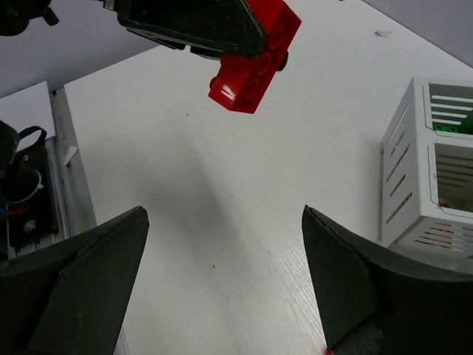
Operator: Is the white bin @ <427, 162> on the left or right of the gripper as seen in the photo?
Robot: right
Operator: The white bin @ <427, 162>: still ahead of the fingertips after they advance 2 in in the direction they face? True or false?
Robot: true
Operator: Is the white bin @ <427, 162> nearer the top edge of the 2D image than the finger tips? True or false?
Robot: true
